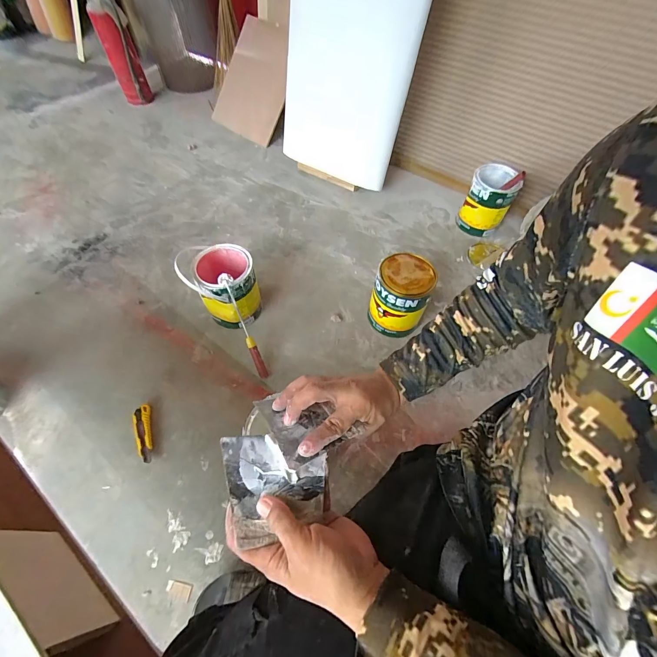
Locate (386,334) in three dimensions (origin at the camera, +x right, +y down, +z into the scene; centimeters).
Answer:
(17.6, 1.8, 101.0)

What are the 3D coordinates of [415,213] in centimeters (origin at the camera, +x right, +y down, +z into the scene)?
(34.9, -46.2, 133.9)

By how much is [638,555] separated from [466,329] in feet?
0.852

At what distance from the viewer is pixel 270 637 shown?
0.290 m

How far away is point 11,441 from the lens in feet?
2.665

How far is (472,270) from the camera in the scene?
1.172 m

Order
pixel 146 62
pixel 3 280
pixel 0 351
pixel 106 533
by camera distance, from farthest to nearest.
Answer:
pixel 146 62 → pixel 3 280 → pixel 0 351 → pixel 106 533

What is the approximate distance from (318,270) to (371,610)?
0.989 m

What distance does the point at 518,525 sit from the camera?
0.947 feet

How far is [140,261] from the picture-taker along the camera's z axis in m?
1.149

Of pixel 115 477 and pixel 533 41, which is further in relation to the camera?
pixel 533 41

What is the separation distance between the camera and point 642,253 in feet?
0.600

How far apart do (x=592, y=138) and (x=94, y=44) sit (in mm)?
2491

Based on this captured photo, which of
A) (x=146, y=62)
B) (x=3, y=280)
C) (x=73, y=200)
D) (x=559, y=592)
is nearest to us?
(x=559, y=592)

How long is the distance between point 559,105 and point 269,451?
1.567 meters

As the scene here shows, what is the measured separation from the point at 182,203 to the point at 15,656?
1330 mm

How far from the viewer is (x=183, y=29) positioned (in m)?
1.835

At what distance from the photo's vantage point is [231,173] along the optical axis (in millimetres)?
1456

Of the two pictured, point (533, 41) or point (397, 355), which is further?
point (533, 41)

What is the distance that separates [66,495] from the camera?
74.7cm

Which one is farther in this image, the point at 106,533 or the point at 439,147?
the point at 439,147

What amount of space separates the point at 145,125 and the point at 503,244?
1688 millimetres

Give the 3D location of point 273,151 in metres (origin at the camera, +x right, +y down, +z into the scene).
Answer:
(-0.248, -0.799, 1.502)
